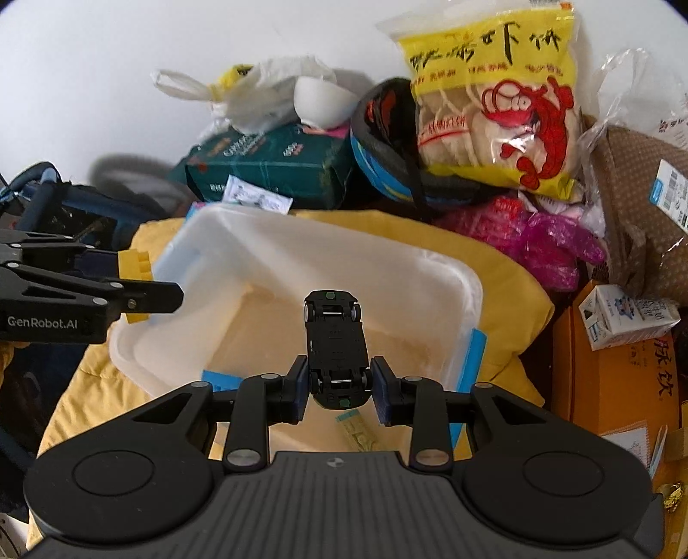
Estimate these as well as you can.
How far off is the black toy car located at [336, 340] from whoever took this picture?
around 14.1 centimetres

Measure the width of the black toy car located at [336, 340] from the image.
around 2.6 centimetres

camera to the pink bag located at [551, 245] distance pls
around 31.3 centimetres

